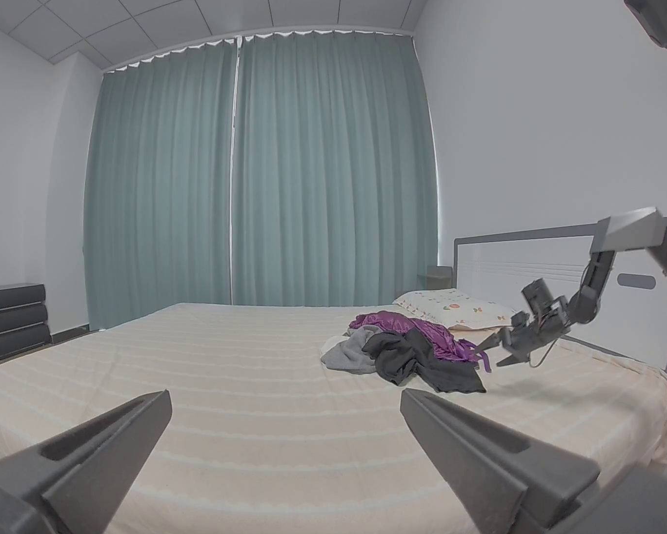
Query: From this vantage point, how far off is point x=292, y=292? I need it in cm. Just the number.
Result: 196.7
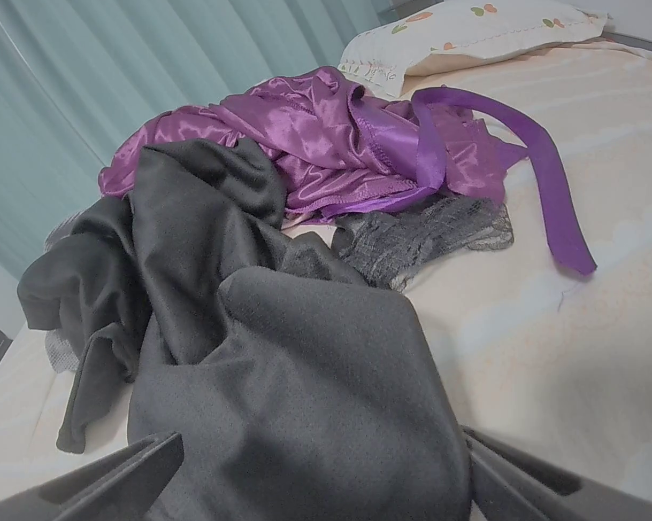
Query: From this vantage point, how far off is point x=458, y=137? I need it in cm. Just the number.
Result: 17.1
